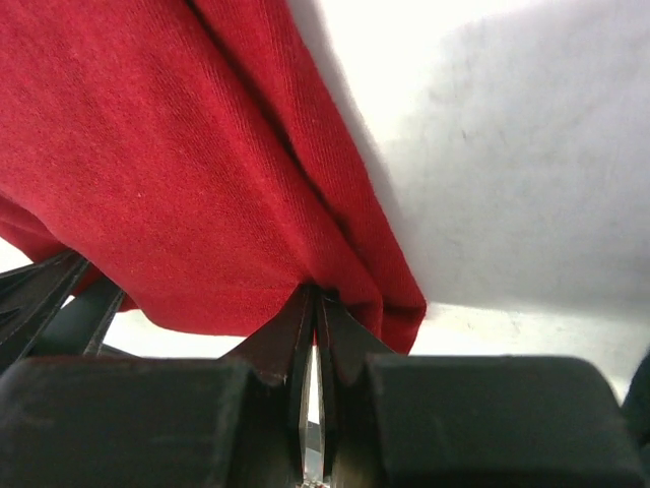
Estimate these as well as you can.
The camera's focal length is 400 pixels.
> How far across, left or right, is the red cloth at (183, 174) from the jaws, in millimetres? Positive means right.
-39
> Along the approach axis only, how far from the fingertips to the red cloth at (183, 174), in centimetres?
1.0
